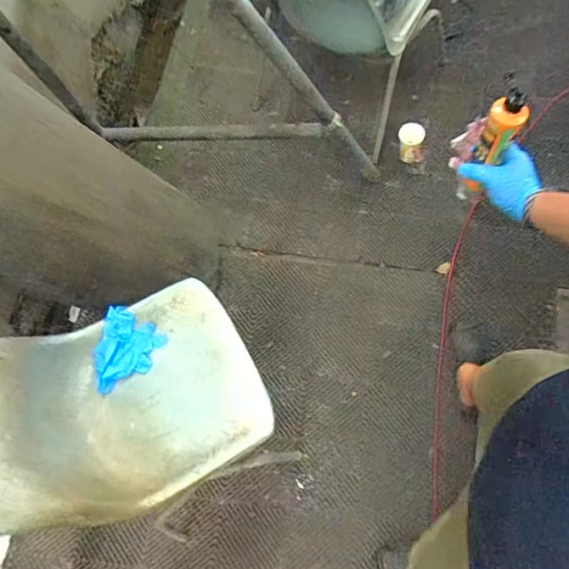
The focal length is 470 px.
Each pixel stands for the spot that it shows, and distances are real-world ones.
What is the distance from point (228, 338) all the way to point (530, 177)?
0.772 m

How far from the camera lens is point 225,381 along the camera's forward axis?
114.3 centimetres

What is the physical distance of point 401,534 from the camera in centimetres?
130.4

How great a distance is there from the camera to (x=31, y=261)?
124.8 cm

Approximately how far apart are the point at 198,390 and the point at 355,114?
4.487ft

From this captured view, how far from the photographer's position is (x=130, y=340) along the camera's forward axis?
3.966ft

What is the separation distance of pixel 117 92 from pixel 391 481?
77.51 inches

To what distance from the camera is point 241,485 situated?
1.422 meters

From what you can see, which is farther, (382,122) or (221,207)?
(382,122)

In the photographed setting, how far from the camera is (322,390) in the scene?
1517 mm

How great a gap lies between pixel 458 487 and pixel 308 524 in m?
0.459

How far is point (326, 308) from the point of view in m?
1.626

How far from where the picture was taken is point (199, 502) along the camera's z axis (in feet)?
4.670

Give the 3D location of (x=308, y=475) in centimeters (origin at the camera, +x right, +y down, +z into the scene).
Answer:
(8.2, 58.6, 141.6)

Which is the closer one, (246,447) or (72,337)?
(246,447)

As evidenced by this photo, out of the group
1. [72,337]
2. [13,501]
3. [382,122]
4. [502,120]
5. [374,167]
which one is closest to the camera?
[502,120]

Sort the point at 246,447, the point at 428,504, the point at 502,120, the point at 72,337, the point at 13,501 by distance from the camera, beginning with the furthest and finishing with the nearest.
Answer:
1. the point at 428,504
2. the point at 72,337
3. the point at 246,447
4. the point at 13,501
5. the point at 502,120

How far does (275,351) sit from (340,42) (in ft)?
3.401

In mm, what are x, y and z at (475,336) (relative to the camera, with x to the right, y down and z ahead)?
(635, 175, 1484)

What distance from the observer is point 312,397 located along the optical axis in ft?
4.946

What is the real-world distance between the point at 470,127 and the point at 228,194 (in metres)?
1.158

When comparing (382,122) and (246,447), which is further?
(382,122)

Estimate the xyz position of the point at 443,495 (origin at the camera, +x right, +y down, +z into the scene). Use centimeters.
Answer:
(47.9, 63.0, 132.5)
